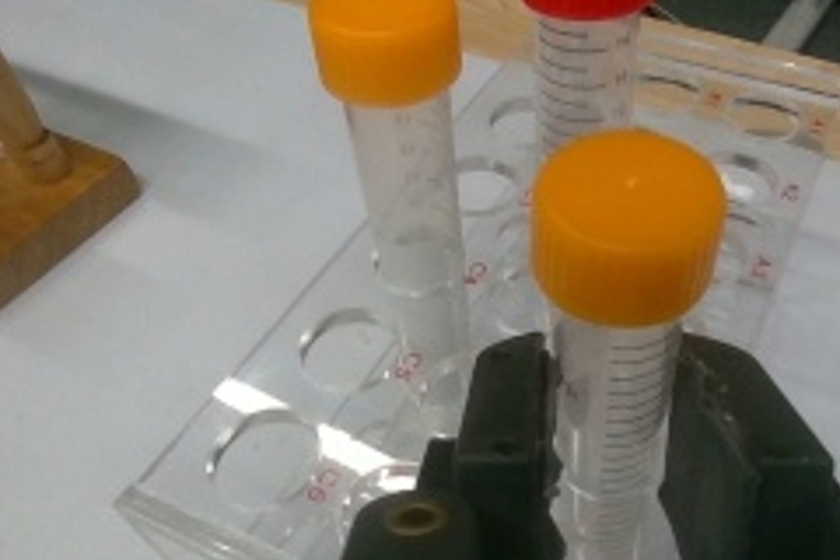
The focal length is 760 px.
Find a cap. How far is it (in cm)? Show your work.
Position in the image: (631, 194)
Edges: (630, 131), (630, 323)
Apparent size = 323 − 131 = 192 px
Actual size ≈ 1.8 cm
Distance = focal length × actual size / apparent size = 760 × 1.8 / 192 = 7.1 cm
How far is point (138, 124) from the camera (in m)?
0.291
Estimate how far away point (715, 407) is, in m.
0.082
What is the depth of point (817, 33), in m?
1.479
